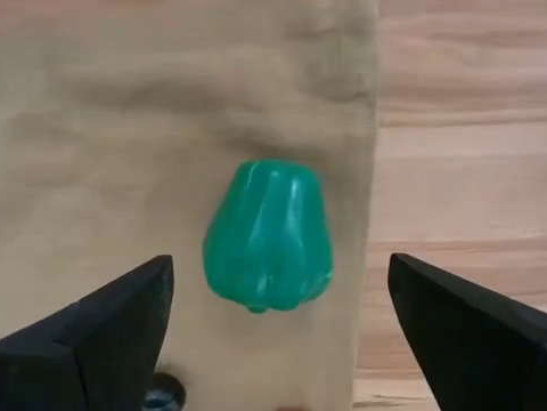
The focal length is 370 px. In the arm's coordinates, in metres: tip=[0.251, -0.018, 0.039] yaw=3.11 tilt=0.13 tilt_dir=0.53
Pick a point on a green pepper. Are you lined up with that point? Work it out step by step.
Green pepper: pixel (268, 238)
Spot straight below the gripper: (288, 231)
Offset right in the image ≈ -0.007 m
Offset up in the image ≈ -0.002 m
Image right, in the arm's axes = (cos(yaw), sin(yaw)) = (cos(3.11), sin(3.11)) = (-1.000, 0.032)
Image up, in the arm's axes = (-sin(yaw), cos(yaw)) = (-0.032, -1.000)
Move = offset right · image right + offset up · image up = -0.007 · (-1.000, 0.032) + (-0.002) · (-0.032, -1.000) = (0.007, 0.002) m
Target = tip + move = (0.251, -0.018) + (0.007, 0.002) = (0.258, -0.016) m
Length of the move = √(0.007² + 0.002²) = 0.007 m
Lined up (within 0.02 m)? 0.007 < 0.02, so yes
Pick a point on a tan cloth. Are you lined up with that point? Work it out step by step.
Tan cloth: pixel (50, 126)
Spot straight below the gripper: (288, 231)
Offset right in the image ≈ -0.100 m
Offset up in the image ≈ 0.030 m
Image right, in the arm's axes = (cos(yaw), sin(yaw)) = (cos(3.11), sin(3.11)) = (-1.000, 0.032)
Image up, in the arm's axes = (-sin(yaw), cos(yaw)) = (-0.032, -1.000)
Move = offset right · image right + offset up · image up = -0.100 · (-1.000, 0.032) + 0.030 · (-0.032, -1.000) = (0.099, -0.033) m
Target = tip + move = (0.251, -0.018) + (0.099, -0.033) = (0.350, -0.051) m
Length of the move = √(0.099² + (-0.033)²) = 0.104 m
Lined up (within 0.02 m)? 0.104 ≥ 0.02, so no
